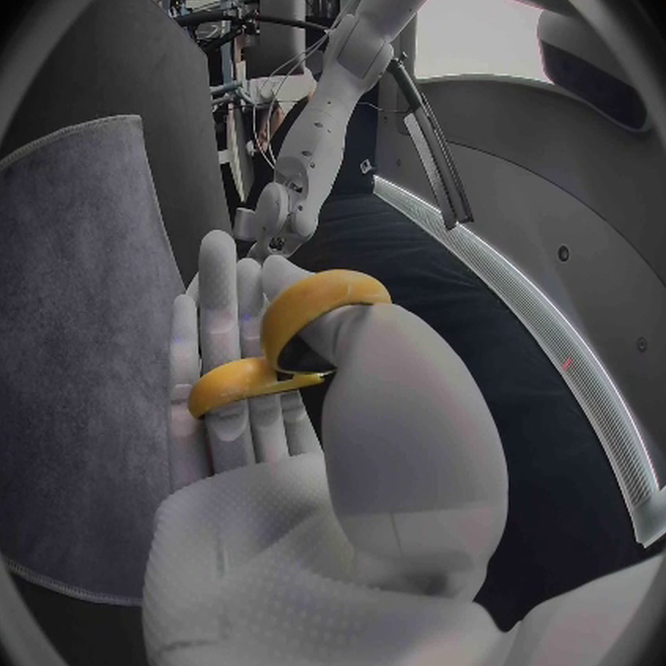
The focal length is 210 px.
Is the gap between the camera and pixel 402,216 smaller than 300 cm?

Yes.

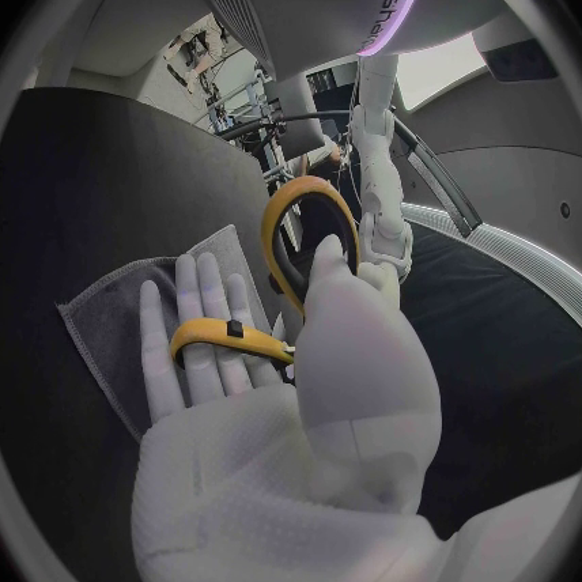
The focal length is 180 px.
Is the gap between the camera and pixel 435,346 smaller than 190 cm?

Yes.

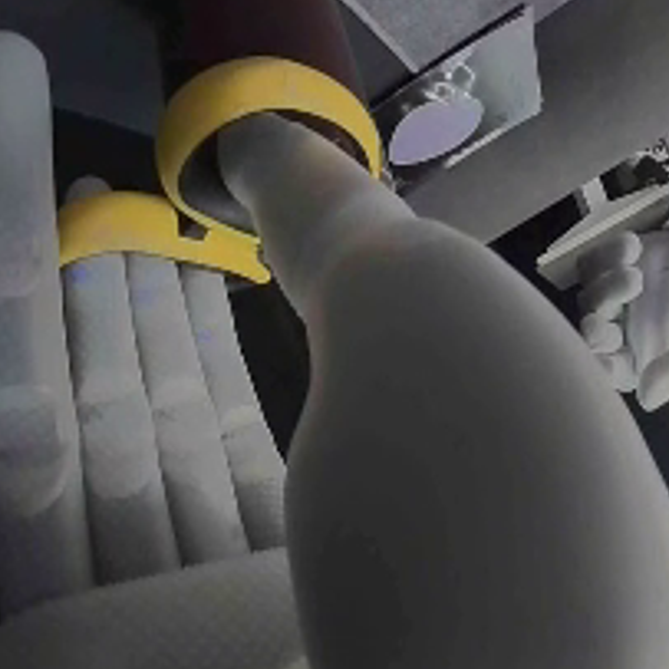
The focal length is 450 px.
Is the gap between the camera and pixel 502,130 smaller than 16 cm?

No.

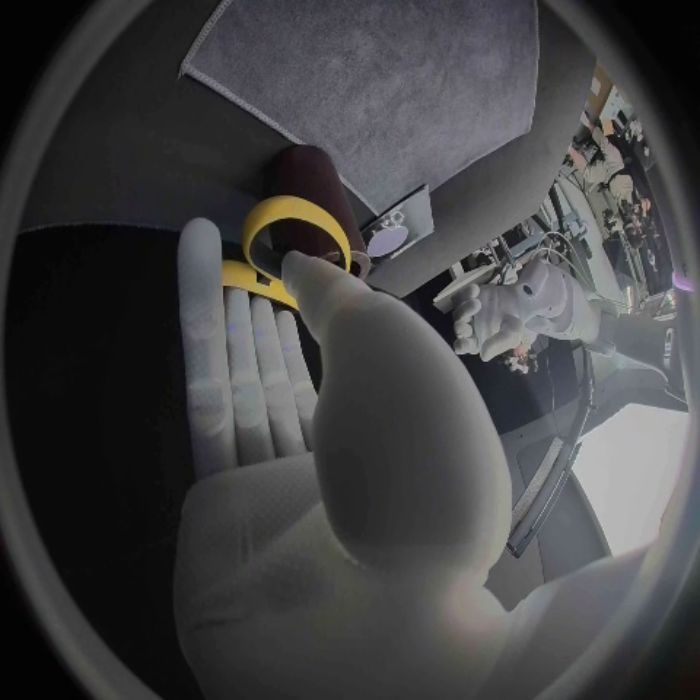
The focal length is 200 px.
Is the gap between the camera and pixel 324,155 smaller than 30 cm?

Yes.

